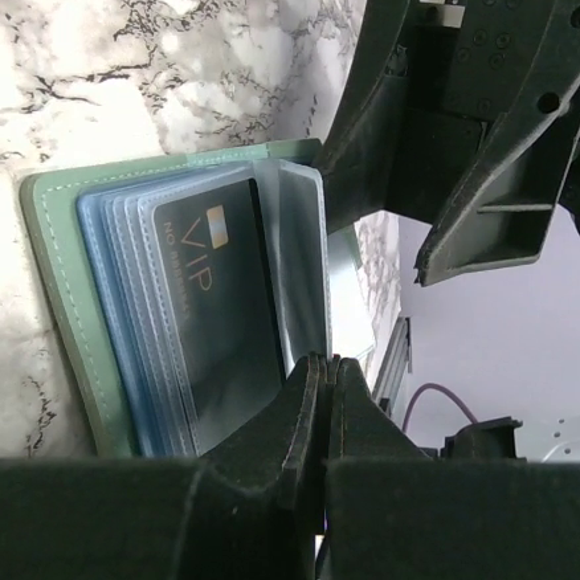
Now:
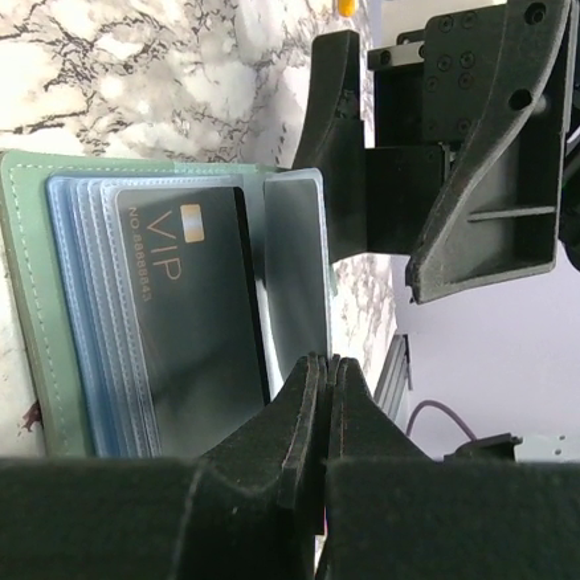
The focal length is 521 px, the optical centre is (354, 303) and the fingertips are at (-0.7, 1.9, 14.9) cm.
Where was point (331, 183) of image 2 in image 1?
[370, 142]
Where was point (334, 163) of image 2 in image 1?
[375, 123]
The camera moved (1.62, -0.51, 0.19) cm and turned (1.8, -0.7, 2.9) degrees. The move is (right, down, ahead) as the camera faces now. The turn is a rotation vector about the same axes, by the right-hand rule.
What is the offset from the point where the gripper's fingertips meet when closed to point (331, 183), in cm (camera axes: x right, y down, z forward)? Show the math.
In image 1: (370, 142)
Lens distortion: small
Without the rotation = (370, 142) rotated by (-1.8, 0.7, -2.9) degrees = (369, 159)
Disparity in x = 369 - 331 = 38 px
Pixels from centre = 369 - 354 = 15 px
Depth = (focal length · move right - pixels from centre · move ahead) / disparity = (521 · 1.62 - 15 · 0.19) / 38 = (844.02 - 2.85) / 38 = 841.17 / 38 = 22.1 cm
Right of the camera = (x - centre x) · depth / focal length = (331 - 354) · 22.1 / 521 = -1.0 cm
Down from the camera = (y - centre y) · depth / focal length = (183 - 303) · 22.1 / 521 = -5.1 cm
Offset = (right, down, depth) - fingertips = (-1.0, -5.1, 22.1) - (-0.7, 1.9, 14.9) = (-0.3, -7.0, 7.2) cm
Between the fingers? no
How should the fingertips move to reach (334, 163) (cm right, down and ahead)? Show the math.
In image 1: (375, 123)
Lens distortion: small
Without the rotation = (375, 123) rotated by (-1.8, 0.7, -2.9) degrees = (372, 140)
Disparity in x = 372 - 334 = 38 px
Pixels from centre = 372 - 354 = 18 px
Depth = (focal length · move right - pixels from centre · move ahead) / disparity = (521 · 1.62 - 18 · 0.19) / 38 = (844.02 - 3.42) / 38 = 840.6 / 38 = 22.1 cm
Right of the camera = (x - centre x) · depth / focal length = (334 - 354) · 22.1 / 521 = -0.8 cm
Down from the camera = (y - centre y) · depth / focal length = (163 - 303) · 22.1 / 521 = -5.9 cm
Offset = (right, down, depth) - fingertips = (-0.8, -5.9, 22.1) - (-0.7, 1.9, 14.9) = (-0.1, -7.8, 7.2) cm
Between the fingers? no
